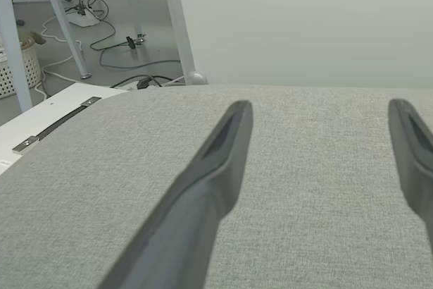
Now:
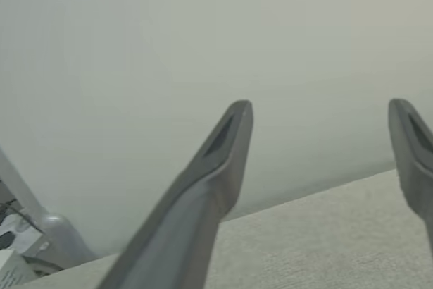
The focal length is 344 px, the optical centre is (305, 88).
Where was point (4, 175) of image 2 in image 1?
[176, 29]
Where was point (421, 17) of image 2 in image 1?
out of view
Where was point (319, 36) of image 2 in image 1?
out of view
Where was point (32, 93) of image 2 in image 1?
out of view
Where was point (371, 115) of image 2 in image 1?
out of view
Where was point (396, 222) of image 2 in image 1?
out of view
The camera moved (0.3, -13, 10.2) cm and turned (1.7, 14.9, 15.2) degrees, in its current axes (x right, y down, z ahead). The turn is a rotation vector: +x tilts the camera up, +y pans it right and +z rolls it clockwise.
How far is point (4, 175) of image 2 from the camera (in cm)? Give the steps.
Same point in image 1: (176, 29)
Lens distortion: too large to triangulate
Depth by eye: about 48.5 cm
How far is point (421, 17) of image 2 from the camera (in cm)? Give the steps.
Same point in image 1: out of view, so can't triangulate
Depth by eye: about 49.8 cm
